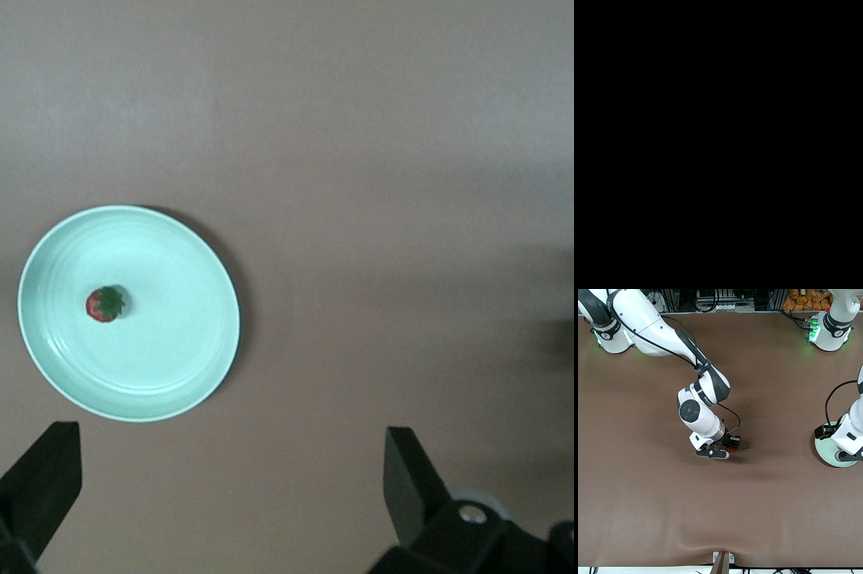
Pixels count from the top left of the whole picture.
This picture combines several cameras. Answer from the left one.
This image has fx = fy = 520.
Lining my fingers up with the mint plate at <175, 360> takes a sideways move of 0.073 meters to the left.
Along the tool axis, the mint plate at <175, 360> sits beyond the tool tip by 0.307 meters.
